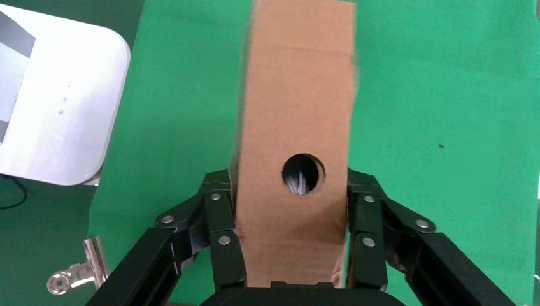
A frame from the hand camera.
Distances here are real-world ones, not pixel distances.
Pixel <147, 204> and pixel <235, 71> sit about 20.6 centimetres from each other.
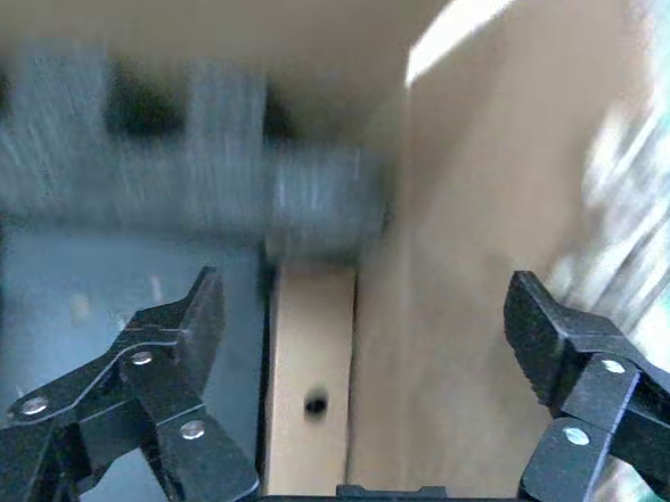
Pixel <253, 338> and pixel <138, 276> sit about 9.0 centimetres from each other.
